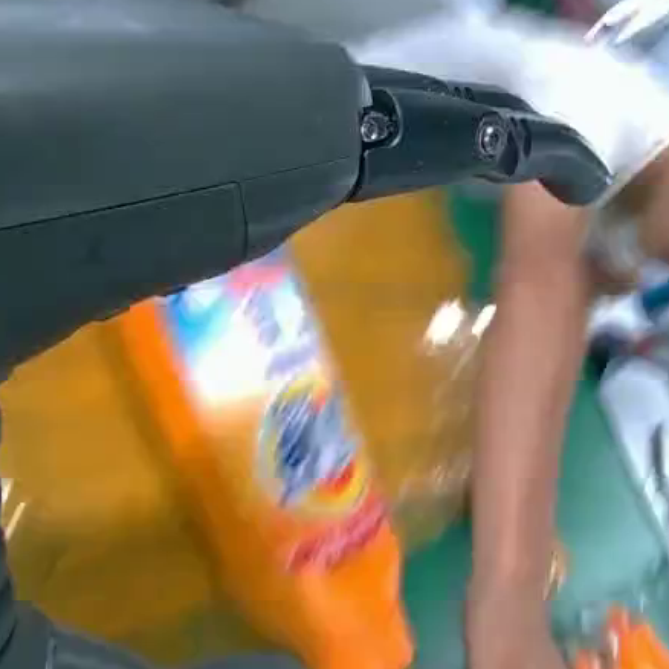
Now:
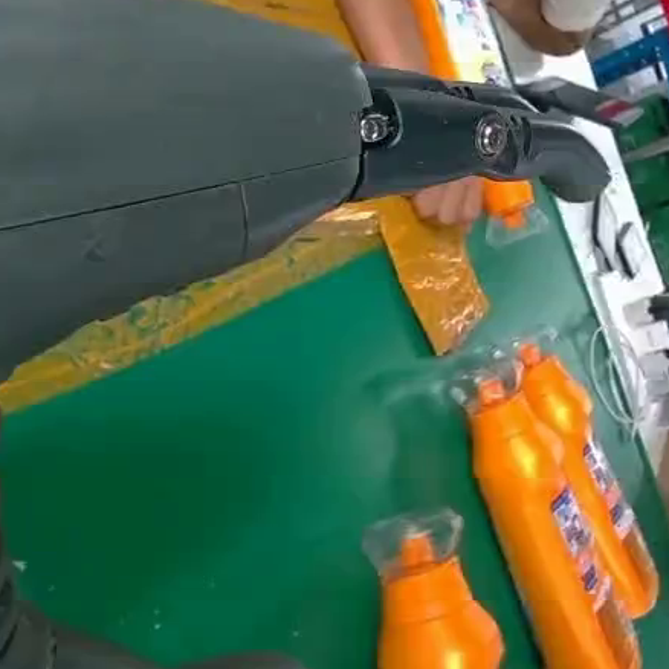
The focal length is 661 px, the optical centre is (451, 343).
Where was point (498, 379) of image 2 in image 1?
[594, 654]
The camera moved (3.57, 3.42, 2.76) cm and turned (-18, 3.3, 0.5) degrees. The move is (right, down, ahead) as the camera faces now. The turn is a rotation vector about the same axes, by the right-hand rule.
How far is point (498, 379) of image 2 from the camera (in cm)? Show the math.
Same point in image 1: (594, 654)
Lens distortion: small
Without the rotation = (594, 654) rotated by (18, -3.3, -0.5) degrees = (545, 424)
Parallax in x = 545 − 498 = 47 px
Pixels from centre = 545 − 451 = 94 px
Depth = (focal length × move right − pixels from centre × move ahead) / parallax = (661 × 3.57 − 94 × 2.76) / 47 = (2359.77 − 259.44) / 47 = 2100.33 / 47 = 44.7 cm
